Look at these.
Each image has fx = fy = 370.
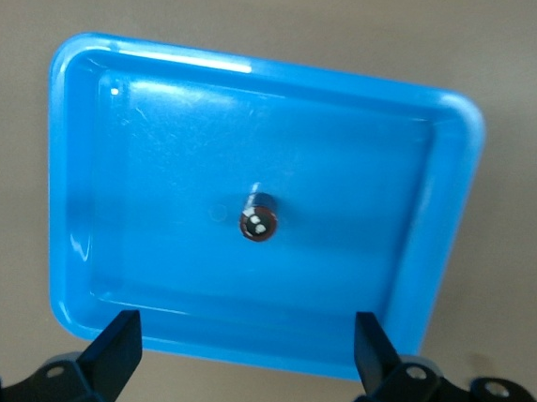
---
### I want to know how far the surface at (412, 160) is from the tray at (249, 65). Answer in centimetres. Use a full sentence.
As the crow flies, the surface at (412, 160) to the tray at (249, 65) is 15.9 centimetres.

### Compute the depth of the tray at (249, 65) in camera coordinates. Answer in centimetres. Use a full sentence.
In this image, the depth of the tray at (249, 65) is roughly 26.4 centimetres.

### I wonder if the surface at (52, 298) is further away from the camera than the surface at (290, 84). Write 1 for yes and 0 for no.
1

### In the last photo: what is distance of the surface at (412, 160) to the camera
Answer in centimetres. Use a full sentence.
The distance from the camera to the surface at (412, 160) is 31.0 centimetres.

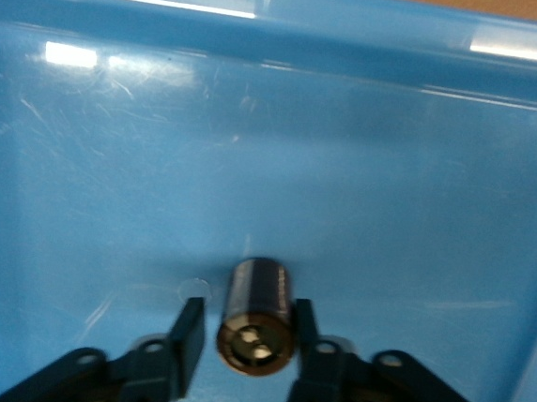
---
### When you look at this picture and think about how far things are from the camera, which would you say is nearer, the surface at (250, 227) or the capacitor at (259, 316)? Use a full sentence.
Looking at the surface at (250, 227) and the capacitor at (259, 316), what sits nearer the lens is the capacitor at (259, 316).

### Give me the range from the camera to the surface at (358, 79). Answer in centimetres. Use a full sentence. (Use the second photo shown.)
The camera is separated from the surface at (358, 79) by 14.3 centimetres.

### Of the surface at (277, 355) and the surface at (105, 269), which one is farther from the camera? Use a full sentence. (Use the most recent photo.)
For the surface at (105, 269) versus the surface at (277, 355), the deeper object is the surface at (105, 269).

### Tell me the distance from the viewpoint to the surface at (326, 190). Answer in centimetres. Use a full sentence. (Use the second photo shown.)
As far as I can tell, the surface at (326, 190) is 15.9 centimetres from the camera.

